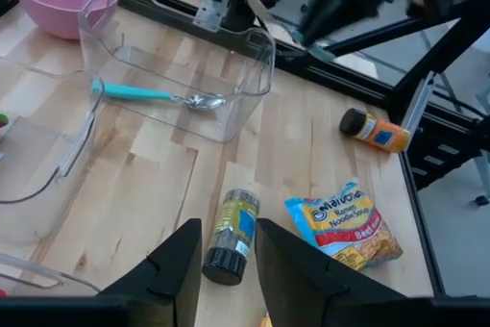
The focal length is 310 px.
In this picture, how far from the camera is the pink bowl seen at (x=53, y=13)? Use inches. 17.0
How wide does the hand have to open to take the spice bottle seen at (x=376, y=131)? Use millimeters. 46
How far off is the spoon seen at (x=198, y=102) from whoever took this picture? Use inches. 19.3
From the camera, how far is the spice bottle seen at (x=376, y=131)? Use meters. 0.540
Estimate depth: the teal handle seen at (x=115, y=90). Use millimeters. 449
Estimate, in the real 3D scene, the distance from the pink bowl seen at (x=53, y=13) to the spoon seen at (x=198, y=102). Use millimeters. 238
